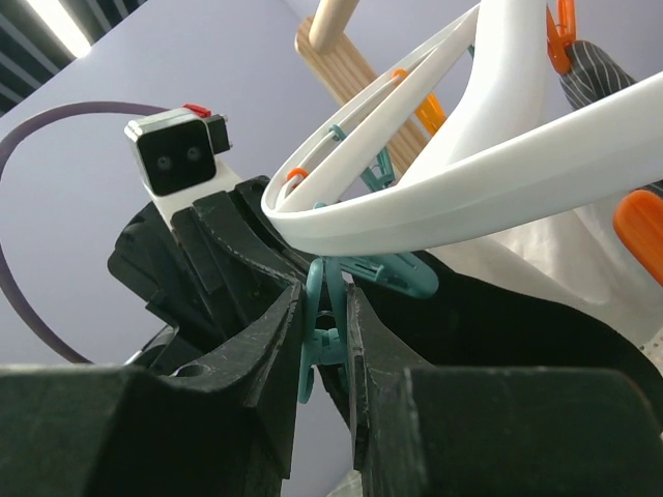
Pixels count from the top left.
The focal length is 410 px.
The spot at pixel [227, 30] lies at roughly 28.8 in from the camera.
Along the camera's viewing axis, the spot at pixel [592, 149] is 3.3 in out.
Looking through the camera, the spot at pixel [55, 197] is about 27.1 in away.
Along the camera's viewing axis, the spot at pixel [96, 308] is 27.7 in out.
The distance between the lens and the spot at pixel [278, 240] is 8.4 in.
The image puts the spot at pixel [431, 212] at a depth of 4.2 in.
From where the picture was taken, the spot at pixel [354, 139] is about 7.0 in away.
